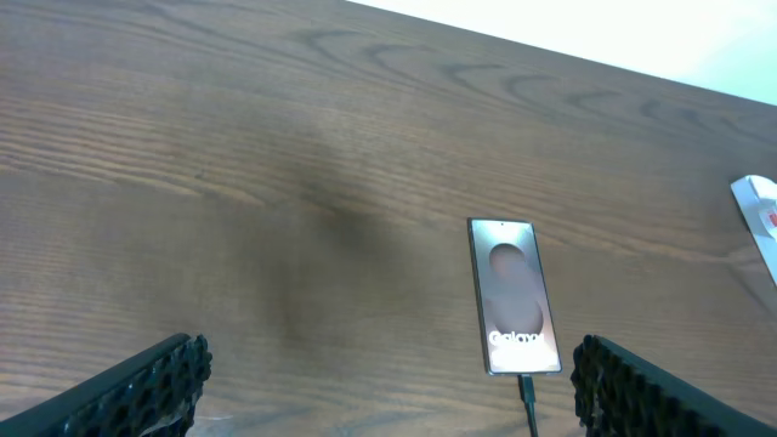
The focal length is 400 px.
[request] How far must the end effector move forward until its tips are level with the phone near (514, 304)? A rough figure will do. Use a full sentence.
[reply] The along-axis distance from the fingertips to the phone near (514, 304) works out to 25 centimetres.
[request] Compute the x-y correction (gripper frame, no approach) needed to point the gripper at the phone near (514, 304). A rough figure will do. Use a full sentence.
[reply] The alignment correction needed for the phone near (514, 304) in the gripper's own frame is 12 centimetres right and 18 centimetres down.
